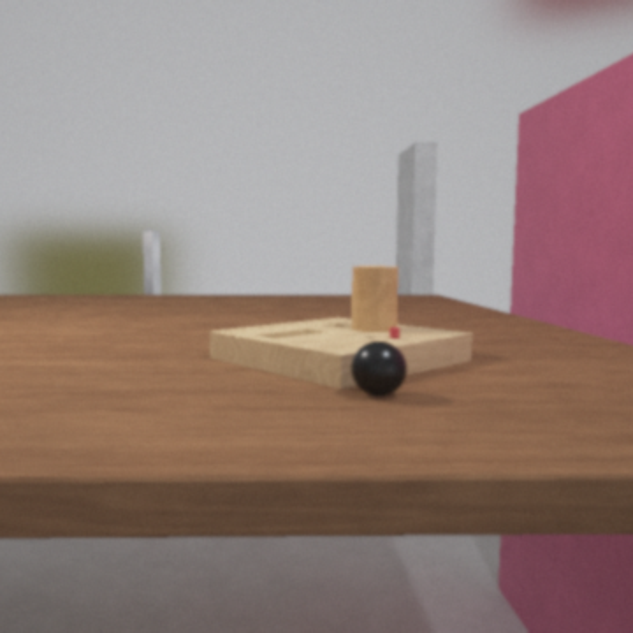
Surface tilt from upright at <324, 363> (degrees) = 1
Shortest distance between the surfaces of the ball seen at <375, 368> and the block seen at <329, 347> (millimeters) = 12
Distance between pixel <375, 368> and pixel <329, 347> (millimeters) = 78
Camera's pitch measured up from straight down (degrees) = 84
